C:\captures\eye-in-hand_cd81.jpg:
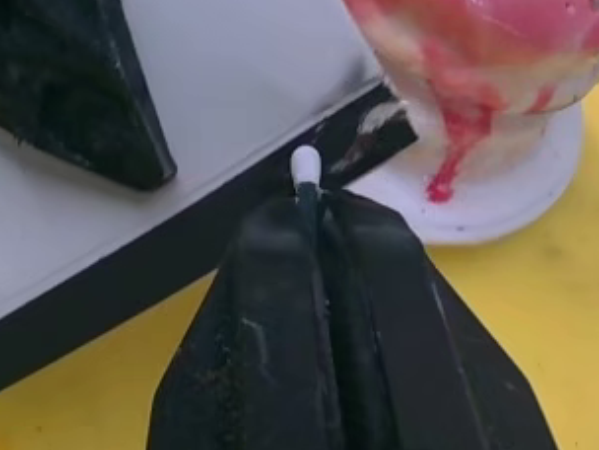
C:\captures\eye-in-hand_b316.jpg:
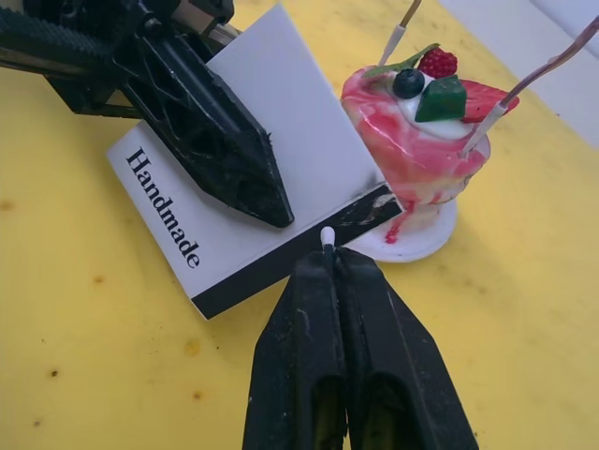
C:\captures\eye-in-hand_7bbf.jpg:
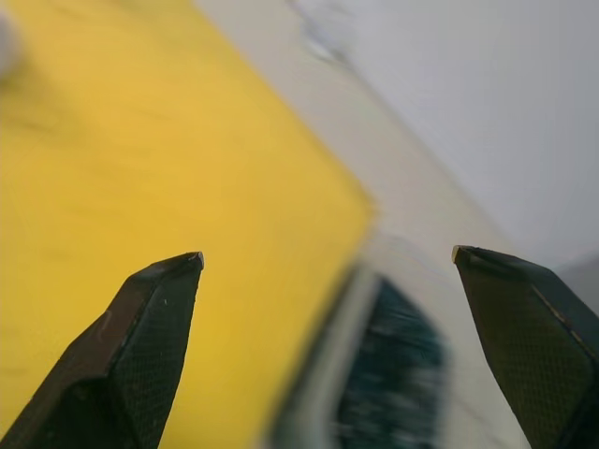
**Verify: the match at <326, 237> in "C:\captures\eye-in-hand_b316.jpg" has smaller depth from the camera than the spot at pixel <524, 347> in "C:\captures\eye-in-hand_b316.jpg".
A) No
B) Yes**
B) Yes

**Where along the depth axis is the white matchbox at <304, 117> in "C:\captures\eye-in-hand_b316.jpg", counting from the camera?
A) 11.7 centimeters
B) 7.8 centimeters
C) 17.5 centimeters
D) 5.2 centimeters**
A) 11.7 centimeters

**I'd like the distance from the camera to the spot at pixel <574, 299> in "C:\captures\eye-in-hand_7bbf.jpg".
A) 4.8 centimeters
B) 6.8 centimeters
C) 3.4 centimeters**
B) 6.8 centimeters

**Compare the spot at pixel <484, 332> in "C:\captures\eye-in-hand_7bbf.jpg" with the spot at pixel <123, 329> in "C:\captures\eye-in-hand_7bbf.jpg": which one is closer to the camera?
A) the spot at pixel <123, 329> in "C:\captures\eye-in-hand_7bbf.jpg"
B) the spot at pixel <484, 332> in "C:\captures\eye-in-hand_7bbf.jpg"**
A) the spot at pixel <123, 329> in "C:\captures\eye-in-hand_7bbf.jpg"

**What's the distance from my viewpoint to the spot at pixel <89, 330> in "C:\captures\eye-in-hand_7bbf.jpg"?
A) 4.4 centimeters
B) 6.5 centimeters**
B) 6.5 centimeters

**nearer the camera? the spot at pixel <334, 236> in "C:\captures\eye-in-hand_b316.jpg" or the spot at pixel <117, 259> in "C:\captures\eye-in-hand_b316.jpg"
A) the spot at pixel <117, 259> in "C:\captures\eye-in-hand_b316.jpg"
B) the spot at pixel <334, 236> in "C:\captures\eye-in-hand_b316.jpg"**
B) the spot at pixel <334, 236> in "C:\captures\eye-in-hand_b316.jpg"

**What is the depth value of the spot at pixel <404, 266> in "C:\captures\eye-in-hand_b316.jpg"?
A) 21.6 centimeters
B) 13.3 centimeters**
A) 21.6 centimeters

